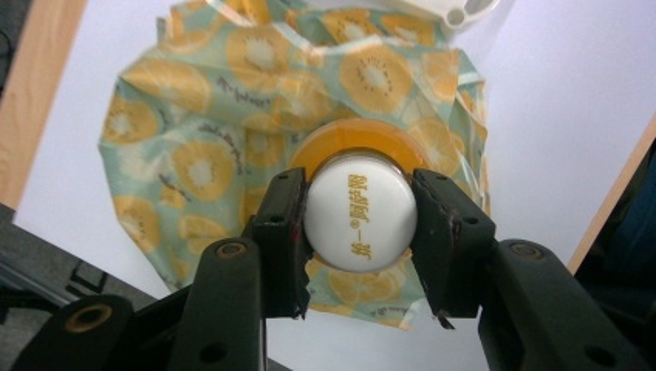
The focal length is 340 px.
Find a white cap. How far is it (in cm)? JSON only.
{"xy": [361, 212], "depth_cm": 9.3}
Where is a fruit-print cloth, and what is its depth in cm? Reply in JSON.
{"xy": [263, 68], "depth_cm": 22.2}
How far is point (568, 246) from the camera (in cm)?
28.6
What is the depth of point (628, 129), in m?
0.272
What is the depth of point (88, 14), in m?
0.319
